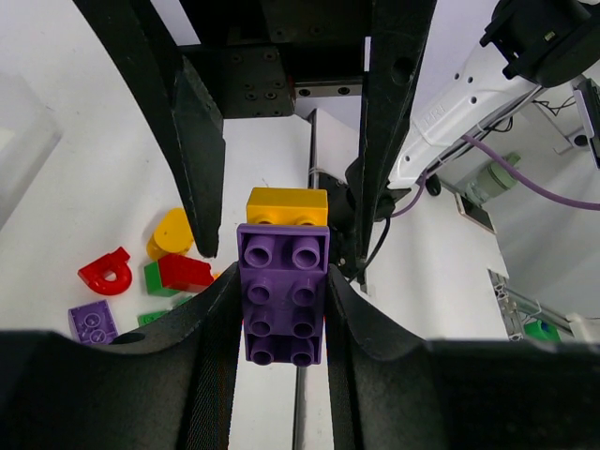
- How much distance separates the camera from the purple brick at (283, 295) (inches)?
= 5.3
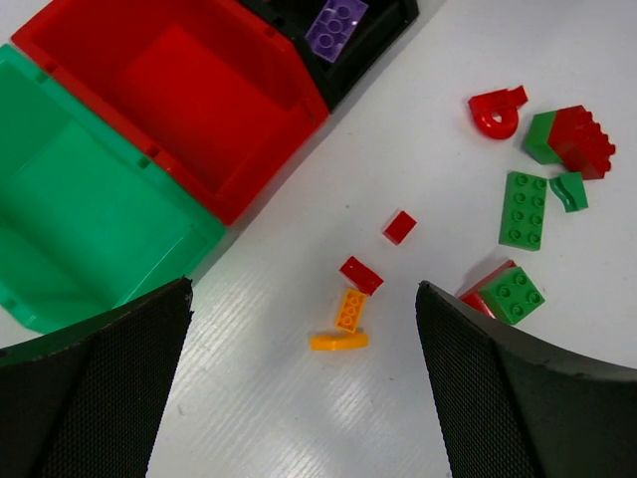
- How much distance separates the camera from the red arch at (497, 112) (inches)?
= 13.2
